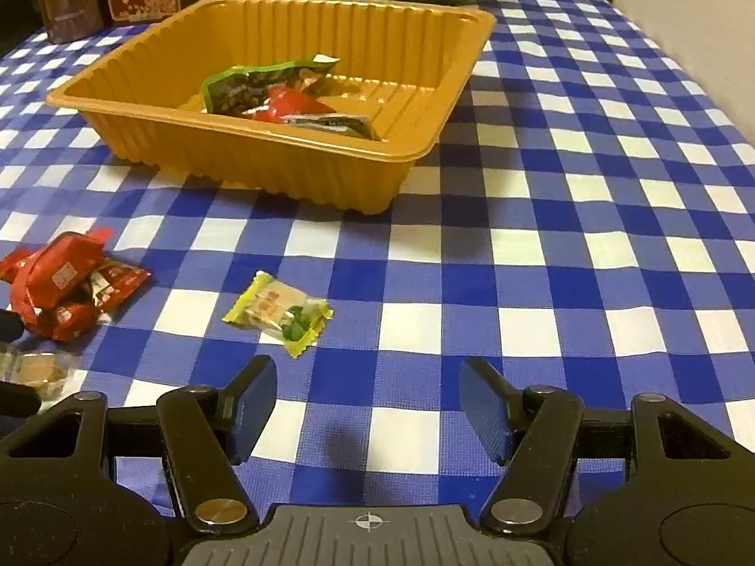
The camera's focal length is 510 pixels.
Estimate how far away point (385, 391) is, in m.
0.204
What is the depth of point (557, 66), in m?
0.427
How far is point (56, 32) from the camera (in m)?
0.542
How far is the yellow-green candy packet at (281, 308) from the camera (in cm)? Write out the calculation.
True span ~ 2.4 cm
Endpoints: (268, 334), (292, 287)
Apparent span = sqrt((292 - 268)**2 + (334 - 287)**2) = 53 px
Distance = focal length * true span / apparent span = 510 * 2.4 / 53 = 23.1 cm
